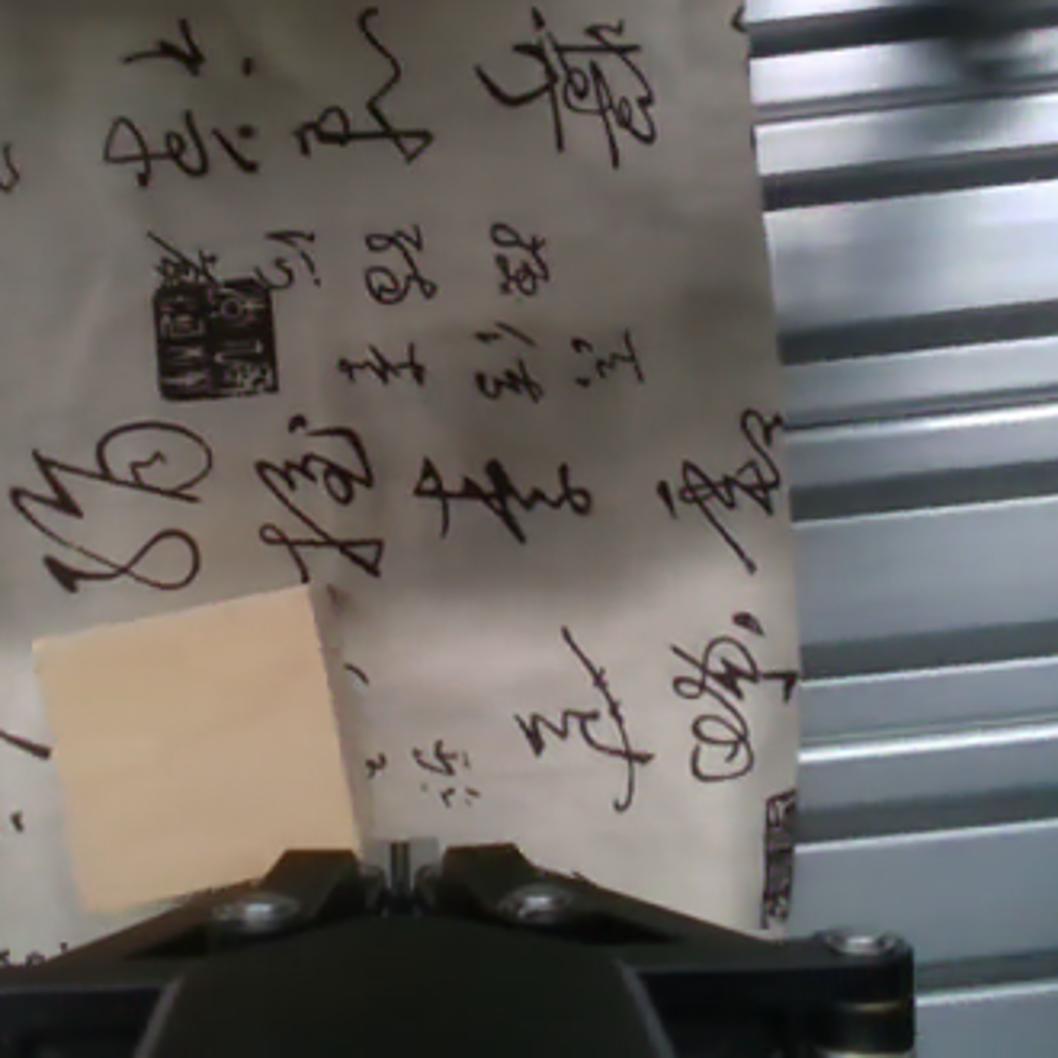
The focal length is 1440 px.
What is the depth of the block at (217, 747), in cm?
30.6
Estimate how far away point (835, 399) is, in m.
0.368
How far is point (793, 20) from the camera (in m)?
0.373
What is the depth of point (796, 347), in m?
0.369
